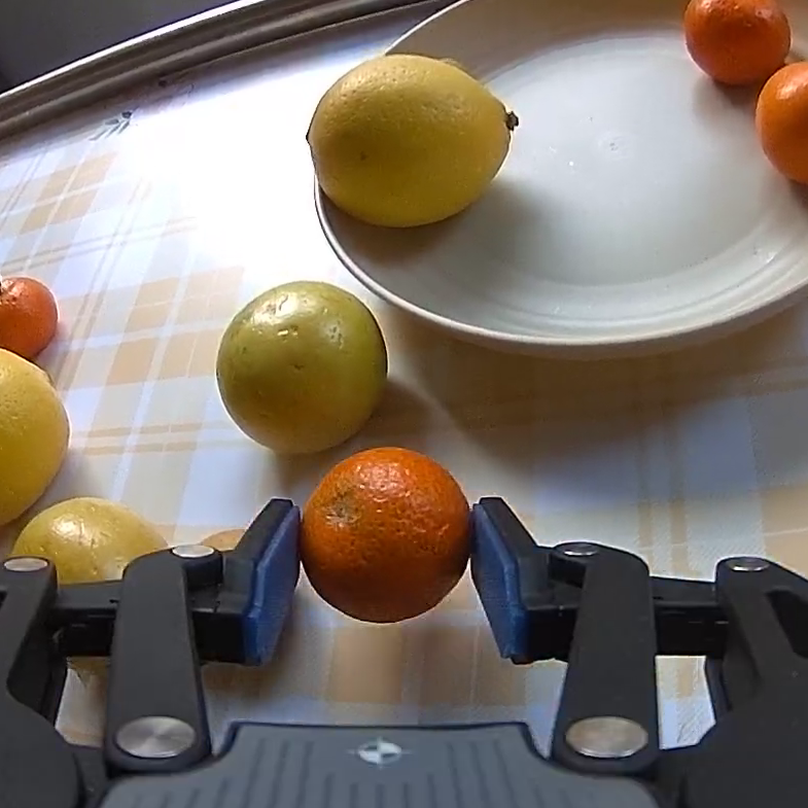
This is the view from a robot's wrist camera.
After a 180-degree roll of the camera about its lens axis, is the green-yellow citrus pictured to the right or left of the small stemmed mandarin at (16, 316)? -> left
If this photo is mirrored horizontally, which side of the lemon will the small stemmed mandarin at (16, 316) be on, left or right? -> right
